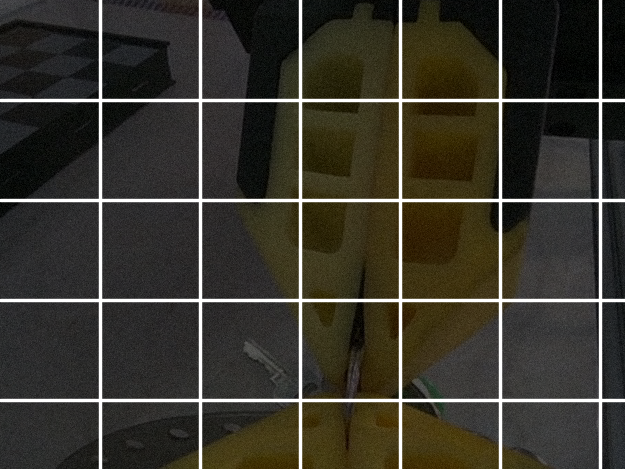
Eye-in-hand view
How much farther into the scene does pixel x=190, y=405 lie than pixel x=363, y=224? 17.9cm
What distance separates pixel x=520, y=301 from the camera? 31.6cm
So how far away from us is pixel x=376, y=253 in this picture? 8.7cm
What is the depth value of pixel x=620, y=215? 37.9cm
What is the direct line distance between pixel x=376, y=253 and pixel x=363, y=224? 0.5cm
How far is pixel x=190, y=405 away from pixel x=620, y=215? 32.1cm
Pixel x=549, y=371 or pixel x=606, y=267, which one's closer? pixel x=549, y=371
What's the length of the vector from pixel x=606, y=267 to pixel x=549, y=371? 10.6cm
